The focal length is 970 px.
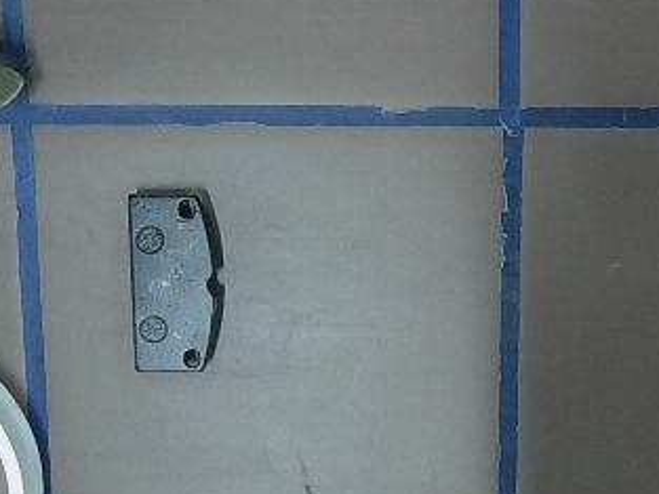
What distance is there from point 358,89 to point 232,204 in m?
0.085

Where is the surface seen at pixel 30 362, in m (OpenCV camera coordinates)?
(-0.150, 0.059, 0.520)

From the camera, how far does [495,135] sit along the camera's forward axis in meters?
0.471

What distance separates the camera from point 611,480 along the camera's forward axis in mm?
489

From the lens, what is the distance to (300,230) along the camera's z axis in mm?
491

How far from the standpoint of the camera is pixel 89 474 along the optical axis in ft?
1.722

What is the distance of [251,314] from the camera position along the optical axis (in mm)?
501

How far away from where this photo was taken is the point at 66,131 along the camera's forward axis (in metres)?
0.499

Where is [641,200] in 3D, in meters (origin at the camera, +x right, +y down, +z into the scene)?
(0.153, -0.023, 0.465)

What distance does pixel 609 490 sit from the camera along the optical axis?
0.489 metres

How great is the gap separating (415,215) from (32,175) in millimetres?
190

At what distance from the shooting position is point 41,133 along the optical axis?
501 mm

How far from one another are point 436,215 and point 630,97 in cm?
11.1

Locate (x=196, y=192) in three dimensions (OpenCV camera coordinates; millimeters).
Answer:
(-65, -27, 495)

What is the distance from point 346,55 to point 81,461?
25.0 cm

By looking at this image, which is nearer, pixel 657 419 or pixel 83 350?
pixel 657 419

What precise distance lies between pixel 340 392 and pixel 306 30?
0.595ft

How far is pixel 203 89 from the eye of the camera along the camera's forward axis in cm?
48.7

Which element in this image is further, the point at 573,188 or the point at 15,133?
the point at 15,133

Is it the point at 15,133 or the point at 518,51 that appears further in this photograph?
the point at 15,133

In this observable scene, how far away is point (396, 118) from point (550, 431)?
17.8 centimetres
